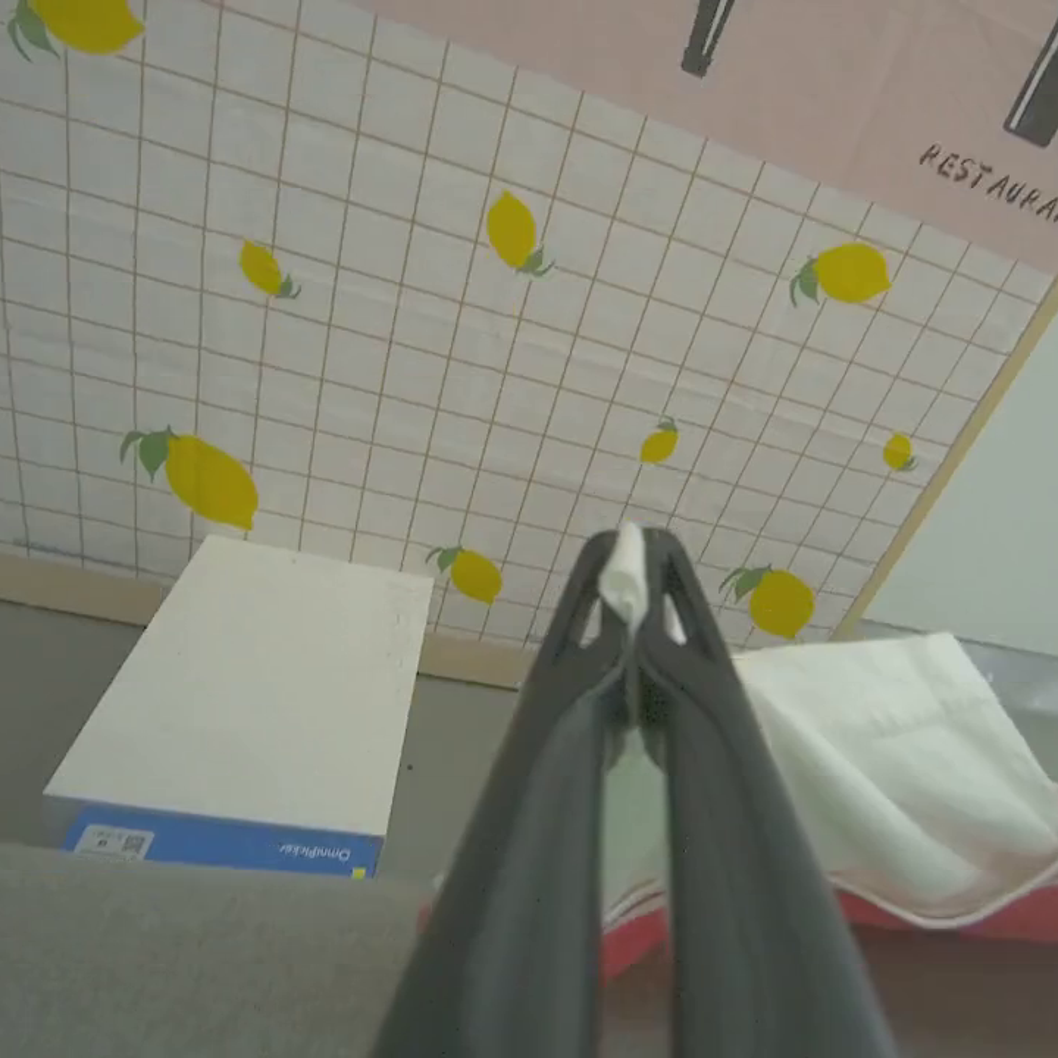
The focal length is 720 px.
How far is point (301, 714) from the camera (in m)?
0.568
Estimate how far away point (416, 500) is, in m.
0.698
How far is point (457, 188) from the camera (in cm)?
54.7
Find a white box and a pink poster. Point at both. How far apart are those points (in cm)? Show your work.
White box: at (254, 692), depth ~ 57.4 cm
Pink poster: at (914, 87), depth ~ 54.0 cm
Difference across the image ~ 70.2 cm
Depth difference = 57.4 - 54.0 = 3.4 cm
Straight-line distance = sqrt(difference across the image**2 + depth difference**2) = sqrt(70.2**2 + 3.4**2) = 70.3 cm
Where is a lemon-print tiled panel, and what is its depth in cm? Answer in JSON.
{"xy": [328, 340], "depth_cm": 60.3}
